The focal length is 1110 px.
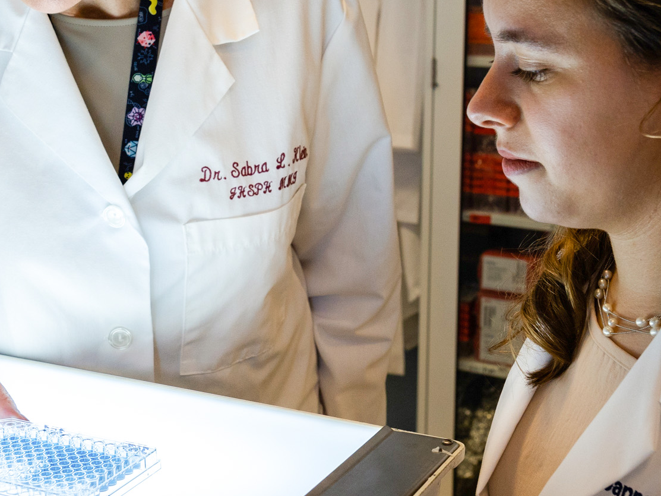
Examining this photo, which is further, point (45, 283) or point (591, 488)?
point (45, 283)

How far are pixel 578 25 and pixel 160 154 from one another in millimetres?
569

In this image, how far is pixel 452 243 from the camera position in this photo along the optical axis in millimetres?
2719

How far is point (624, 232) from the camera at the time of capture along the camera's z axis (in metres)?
1.12

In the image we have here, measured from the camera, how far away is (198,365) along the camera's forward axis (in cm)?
144

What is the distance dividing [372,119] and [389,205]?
0.13 m

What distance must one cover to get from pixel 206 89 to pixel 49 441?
21.2 inches

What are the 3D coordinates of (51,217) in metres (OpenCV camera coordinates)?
(-0.35, -0.04, 1.36)

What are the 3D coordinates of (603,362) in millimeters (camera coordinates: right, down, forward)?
(279, 115, 1175)

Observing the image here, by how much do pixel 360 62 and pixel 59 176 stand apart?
17.5 inches

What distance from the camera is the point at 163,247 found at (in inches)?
54.9

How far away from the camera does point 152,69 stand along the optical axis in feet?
4.54

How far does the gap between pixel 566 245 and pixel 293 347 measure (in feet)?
1.46

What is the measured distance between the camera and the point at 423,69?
267 cm

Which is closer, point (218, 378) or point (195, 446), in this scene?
point (195, 446)

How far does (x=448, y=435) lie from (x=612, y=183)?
6.23 ft

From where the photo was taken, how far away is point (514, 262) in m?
2.80

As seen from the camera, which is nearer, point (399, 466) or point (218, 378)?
point (399, 466)

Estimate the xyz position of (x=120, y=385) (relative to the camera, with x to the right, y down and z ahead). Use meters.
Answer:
(-0.21, 0.14, 1.13)

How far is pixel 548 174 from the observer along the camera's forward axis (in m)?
1.04

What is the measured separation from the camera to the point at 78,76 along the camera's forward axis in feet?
4.63
